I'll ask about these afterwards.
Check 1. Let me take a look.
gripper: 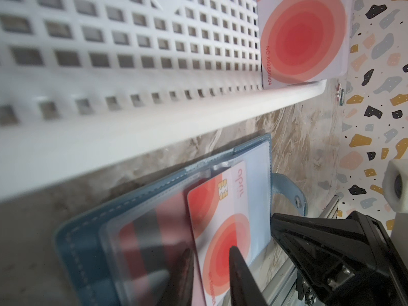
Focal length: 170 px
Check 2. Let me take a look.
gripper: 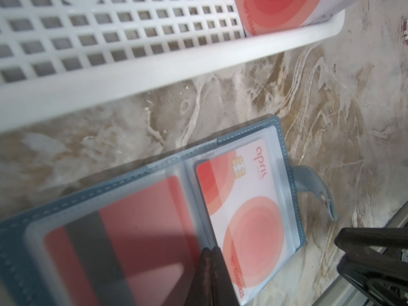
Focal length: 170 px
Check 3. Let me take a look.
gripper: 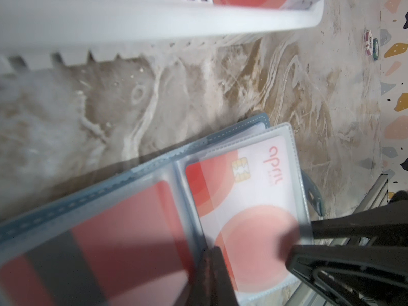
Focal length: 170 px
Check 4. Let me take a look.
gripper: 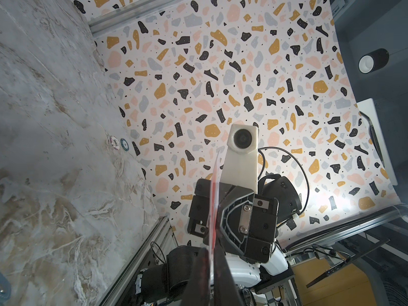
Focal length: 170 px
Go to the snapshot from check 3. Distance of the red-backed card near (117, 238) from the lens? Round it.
7cm.
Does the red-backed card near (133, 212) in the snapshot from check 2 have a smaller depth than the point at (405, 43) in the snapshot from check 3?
Yes.
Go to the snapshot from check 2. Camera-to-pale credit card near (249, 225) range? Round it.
11cm.
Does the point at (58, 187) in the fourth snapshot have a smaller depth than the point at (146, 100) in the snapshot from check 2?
No.
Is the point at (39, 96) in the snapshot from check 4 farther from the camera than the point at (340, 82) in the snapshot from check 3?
Yes.
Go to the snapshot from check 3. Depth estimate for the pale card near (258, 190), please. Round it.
9cm.
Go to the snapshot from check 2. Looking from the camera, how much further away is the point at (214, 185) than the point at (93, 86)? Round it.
5cm.
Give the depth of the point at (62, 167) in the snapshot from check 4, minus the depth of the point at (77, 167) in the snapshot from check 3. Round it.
24cm.
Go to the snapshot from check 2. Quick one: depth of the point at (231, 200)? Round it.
10cm.
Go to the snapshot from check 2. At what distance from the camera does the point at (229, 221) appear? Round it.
10cm.
